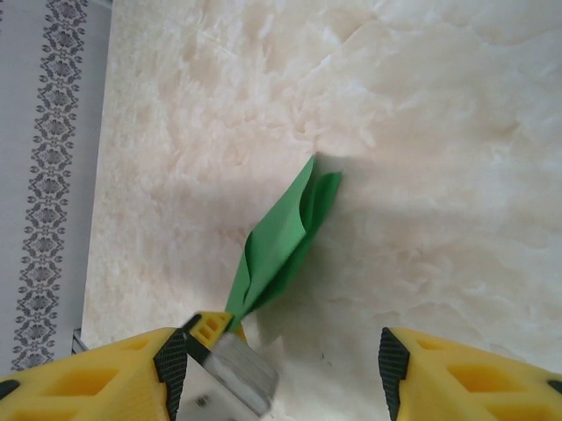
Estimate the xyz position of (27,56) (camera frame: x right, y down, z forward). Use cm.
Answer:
(-48.5, -30.2, 65.4)

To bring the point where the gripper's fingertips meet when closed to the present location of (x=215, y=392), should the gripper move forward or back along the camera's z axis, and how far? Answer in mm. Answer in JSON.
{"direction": "forward", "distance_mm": 76}

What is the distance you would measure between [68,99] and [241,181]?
1.866 ft

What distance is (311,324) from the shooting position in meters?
0.273

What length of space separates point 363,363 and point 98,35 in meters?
0.830

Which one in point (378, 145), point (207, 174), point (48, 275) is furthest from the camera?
point (48, 275)

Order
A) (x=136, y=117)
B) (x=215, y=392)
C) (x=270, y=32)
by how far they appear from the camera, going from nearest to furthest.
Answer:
(x=215, y=392), (x=270, y=32), (x=136, y=117)

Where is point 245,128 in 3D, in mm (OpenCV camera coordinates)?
(-36, -87, 351)

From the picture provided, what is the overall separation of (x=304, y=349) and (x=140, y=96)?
0.482m

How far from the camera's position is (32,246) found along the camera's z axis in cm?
67.8

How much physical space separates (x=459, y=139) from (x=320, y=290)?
0.143 meters

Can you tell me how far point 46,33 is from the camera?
67.1cm

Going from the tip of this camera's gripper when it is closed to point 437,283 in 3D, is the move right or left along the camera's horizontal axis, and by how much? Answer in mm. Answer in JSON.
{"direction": "right", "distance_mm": 93}

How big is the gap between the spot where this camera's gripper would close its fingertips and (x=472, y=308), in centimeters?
14.5

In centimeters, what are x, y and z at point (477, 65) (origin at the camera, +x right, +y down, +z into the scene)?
(11.3, -8.6, 19.7)

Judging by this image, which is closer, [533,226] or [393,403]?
[393,403]

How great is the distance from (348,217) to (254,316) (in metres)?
0.137

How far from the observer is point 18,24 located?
0.643 meters

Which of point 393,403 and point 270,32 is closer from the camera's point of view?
point 393,403

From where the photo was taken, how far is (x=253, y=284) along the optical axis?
278mm

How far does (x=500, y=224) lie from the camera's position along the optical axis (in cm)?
18.4

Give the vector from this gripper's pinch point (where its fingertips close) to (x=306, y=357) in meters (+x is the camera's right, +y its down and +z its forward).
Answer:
(0.020, 0.078, 0.180)

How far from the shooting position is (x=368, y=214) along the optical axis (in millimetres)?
243

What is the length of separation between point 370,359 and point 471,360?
0.586 feet

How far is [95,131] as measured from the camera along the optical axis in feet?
2.430

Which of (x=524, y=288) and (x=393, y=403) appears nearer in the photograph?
(x=393, y=403)

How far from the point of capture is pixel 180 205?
17.24 inches
